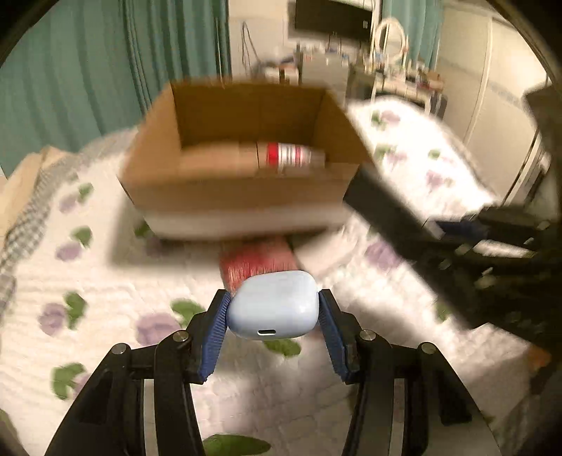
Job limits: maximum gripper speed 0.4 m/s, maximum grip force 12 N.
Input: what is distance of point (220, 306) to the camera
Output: 9.9 cm
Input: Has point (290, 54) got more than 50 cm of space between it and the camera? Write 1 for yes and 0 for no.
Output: 1
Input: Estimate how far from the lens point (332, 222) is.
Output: 22.3 cm
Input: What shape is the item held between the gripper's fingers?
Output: It is a rounded, pebble-like oblong with smooth edges.
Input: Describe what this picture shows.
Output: A black gripper holds a small pale blue case above a bed with a leafy floral cover, where an open brown box sits, with a second dark robot arm at the right and a bedroom in the background.
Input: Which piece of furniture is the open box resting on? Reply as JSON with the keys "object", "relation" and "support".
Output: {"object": "open box", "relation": "on", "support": "bed"}
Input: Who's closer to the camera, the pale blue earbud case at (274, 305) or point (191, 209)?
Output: The pale blue earbud case at (274, 305)
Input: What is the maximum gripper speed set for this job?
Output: The maximum gripper speed is 0.4 m/s.
